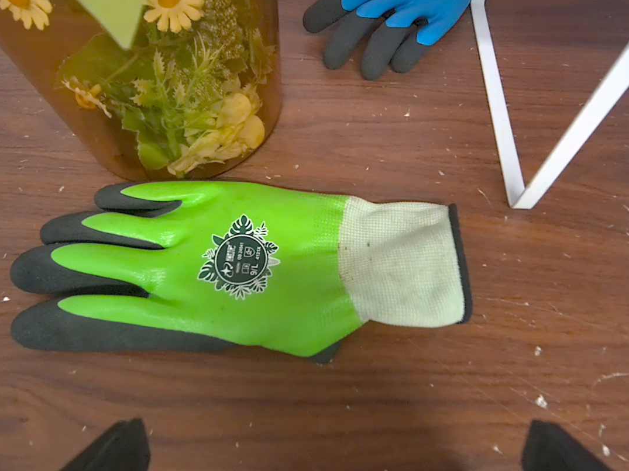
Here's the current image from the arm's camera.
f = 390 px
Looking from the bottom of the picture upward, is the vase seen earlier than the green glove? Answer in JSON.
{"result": "no"}
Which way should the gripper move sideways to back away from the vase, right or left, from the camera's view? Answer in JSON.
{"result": "right"}
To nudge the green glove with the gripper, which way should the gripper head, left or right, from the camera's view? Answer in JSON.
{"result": "left"}
